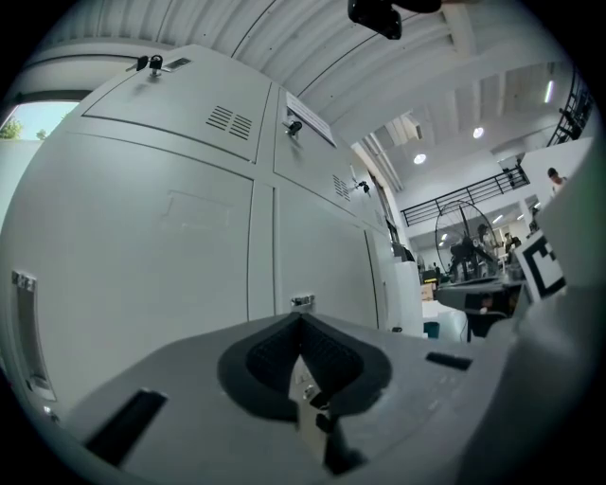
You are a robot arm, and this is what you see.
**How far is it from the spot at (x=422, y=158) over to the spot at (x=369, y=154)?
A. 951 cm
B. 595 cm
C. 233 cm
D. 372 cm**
C

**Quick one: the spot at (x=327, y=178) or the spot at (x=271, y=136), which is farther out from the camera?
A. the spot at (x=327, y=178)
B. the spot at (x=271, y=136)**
A

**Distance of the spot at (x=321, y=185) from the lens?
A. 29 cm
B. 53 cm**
A

